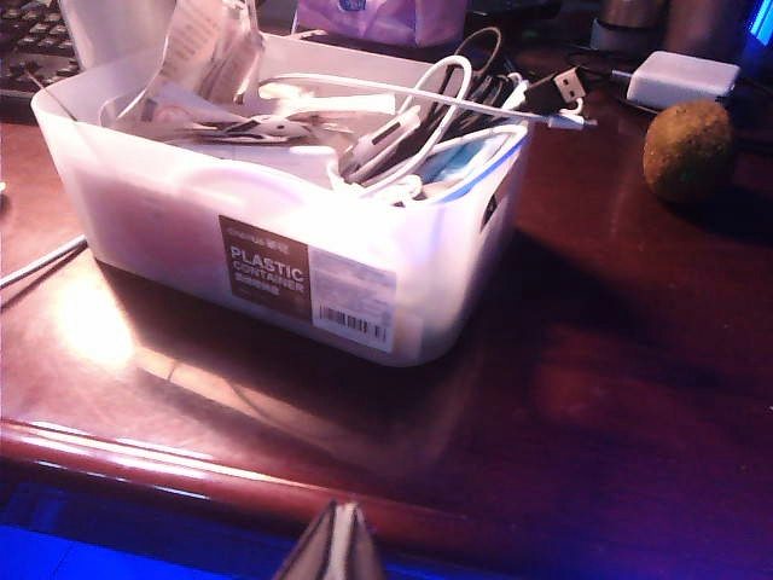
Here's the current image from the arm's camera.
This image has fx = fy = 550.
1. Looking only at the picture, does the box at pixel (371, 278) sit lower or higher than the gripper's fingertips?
higher
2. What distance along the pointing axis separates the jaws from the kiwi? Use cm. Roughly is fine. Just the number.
27
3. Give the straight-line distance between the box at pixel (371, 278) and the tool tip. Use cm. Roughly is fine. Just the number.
13
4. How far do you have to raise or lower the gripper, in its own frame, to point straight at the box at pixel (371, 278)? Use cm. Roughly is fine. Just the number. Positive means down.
2
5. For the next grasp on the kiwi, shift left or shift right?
right
